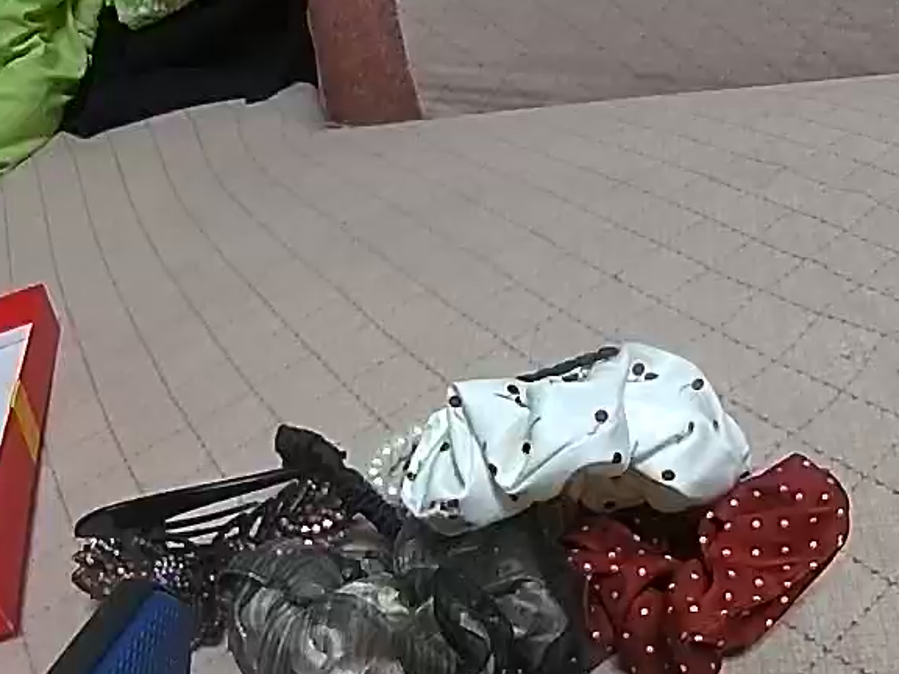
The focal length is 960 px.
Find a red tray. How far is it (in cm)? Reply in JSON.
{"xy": [11, 484], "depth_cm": 33.5}
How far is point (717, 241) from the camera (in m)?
0.474
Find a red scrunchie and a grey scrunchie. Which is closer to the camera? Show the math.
Red scrunchie: at (714, 585), depth ≈ 23.2 cm
Grey scrunchie: at (401, 648), depth ≈ 19.9 cm
Comparison: 19.9 < 23.2
Closer to the camera: grey scrunchie
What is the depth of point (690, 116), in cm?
62.6
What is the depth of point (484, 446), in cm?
24.0
